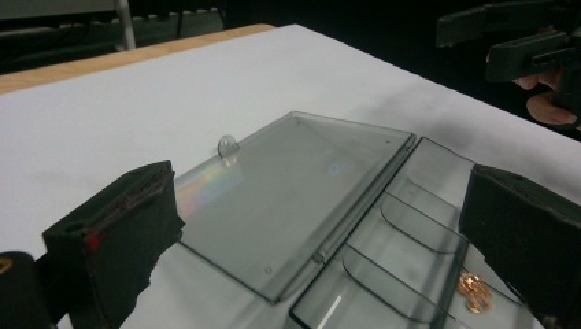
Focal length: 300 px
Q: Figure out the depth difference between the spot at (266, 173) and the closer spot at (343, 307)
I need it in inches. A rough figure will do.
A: 3 inches.
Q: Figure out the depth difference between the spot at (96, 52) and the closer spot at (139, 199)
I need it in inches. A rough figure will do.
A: 62 inches.
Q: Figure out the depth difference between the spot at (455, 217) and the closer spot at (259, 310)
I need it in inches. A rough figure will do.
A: 3 inches.
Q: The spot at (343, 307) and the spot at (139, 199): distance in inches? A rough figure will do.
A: 6 inches.
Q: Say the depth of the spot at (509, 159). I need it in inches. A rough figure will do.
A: 13 inches.
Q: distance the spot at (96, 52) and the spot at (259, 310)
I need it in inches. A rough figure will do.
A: 77 inches.
